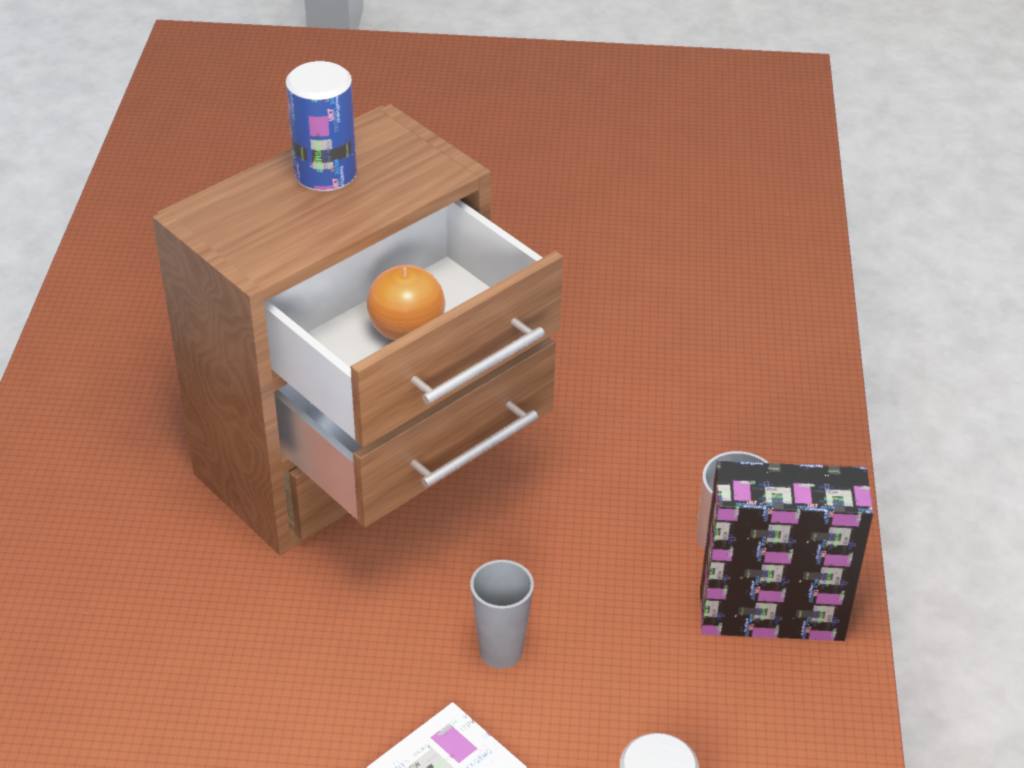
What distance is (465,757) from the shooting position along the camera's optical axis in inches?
67.68

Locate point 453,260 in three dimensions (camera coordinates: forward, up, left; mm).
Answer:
(1930, 137, 65)

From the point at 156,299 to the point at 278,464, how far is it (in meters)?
0.506

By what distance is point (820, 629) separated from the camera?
1865mm

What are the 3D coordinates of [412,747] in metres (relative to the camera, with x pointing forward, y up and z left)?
(1.727, -0.361, 0.099)

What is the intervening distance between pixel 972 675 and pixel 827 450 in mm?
766

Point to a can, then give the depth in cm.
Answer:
[322, 125], 176.5 cm

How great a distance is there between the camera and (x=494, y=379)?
182.3cm

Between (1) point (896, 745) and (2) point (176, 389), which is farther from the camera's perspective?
(2) point (176, 389)

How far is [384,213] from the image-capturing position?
1799 mm

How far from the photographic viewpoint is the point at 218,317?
177.9 cm

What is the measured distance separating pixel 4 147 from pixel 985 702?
7.486ft

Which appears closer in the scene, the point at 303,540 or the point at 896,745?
the point at 896,745

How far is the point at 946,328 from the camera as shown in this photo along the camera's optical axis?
3272 millimetres

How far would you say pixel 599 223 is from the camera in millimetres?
2412

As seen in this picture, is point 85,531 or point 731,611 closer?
point 731,611

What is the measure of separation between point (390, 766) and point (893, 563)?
4.447ft

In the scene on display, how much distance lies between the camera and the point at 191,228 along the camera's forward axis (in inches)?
69.95
